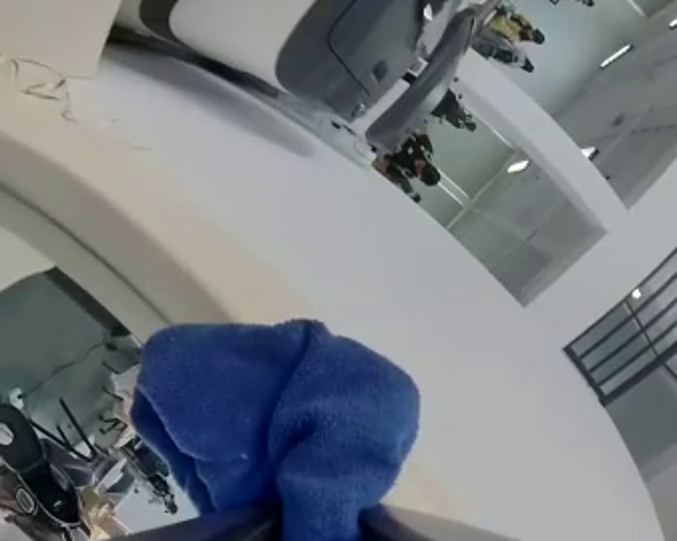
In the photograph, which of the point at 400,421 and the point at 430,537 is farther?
the point at 400,421

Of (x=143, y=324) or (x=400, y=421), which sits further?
(x=143, y=324)

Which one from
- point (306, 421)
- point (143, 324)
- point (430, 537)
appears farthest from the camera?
point (143, 324)

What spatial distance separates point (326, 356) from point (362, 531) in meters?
0.06

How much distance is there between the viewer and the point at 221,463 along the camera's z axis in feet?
0.28

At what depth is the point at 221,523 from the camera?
0.06 metres

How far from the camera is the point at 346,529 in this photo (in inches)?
2.72

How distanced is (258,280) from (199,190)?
0.08m

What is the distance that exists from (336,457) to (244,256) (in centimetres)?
10.9

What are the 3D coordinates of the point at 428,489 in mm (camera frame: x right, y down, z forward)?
(45, 99, 114)

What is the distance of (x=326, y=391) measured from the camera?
0.09m

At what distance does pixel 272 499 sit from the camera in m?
0.08

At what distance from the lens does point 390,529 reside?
6.4 centimetres

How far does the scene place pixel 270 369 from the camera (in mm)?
95

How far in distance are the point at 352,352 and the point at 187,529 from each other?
0.07 metres

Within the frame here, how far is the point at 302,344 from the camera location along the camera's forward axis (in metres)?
0.10

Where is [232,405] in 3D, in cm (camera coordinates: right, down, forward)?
(-3.6, 4.4, 9.0)

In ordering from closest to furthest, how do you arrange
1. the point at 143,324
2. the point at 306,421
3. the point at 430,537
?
the point at 430,537 → the point at 306,421 → the point at 143,324

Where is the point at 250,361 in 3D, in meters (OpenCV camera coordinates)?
(-0.030, 0.030, 0.096)

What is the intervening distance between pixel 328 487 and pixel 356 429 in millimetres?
20

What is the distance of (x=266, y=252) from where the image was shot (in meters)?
0.17

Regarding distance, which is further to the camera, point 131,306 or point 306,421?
point 131,306
